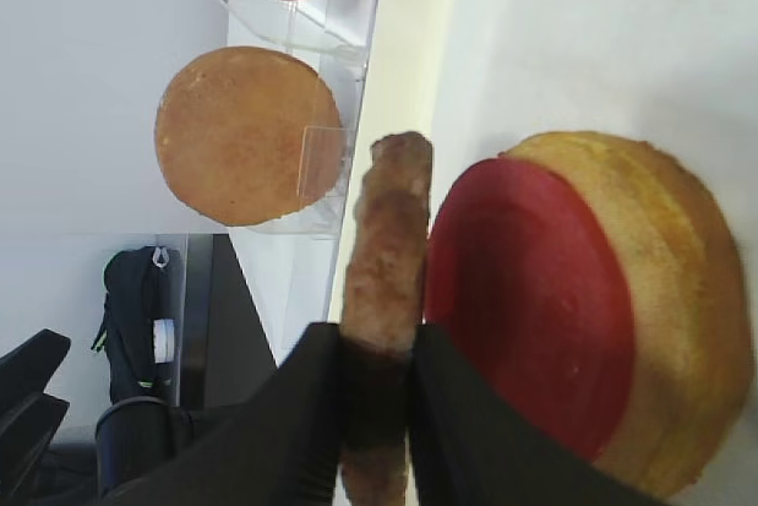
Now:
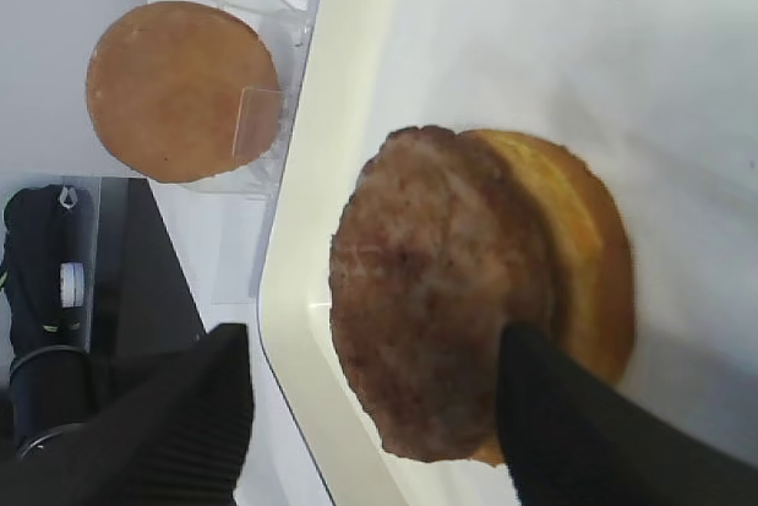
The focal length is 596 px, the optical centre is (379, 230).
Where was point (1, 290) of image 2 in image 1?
[102, 349]
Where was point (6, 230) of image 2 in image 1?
[106, 291]
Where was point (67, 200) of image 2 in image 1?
[160, 259]
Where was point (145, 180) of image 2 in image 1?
[226, 234]
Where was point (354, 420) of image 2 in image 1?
hidden
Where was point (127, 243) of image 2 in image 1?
[212, 297]
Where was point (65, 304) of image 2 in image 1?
[158, 360]
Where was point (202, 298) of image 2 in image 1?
[275, 341]
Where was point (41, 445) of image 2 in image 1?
[122, 499]
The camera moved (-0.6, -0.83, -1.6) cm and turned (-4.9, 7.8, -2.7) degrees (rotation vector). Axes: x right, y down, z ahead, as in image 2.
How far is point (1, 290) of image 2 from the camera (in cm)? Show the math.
Match in image 1: (102, 349)
Lens distortion: small
With the camera's turn undone = (102, 349) rotated by (4.9, -7.8, 2.7) degrees = (-4, 288)
Parallax in x = -4 - 1 = -5 px, too small to triangulate
Depth ≈ 141.3 cm
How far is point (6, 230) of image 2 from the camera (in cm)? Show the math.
Match in image 1: (106, 291)
Lens distortion: small
With the camera's turn undone = (106, 291) rotated by (4.9, -7.8, 2.7) degrees = (1, 227)
Parallax in x = 1 - 6 = -5 px, too small to triangulate
Depth ≈ 134.0 cm
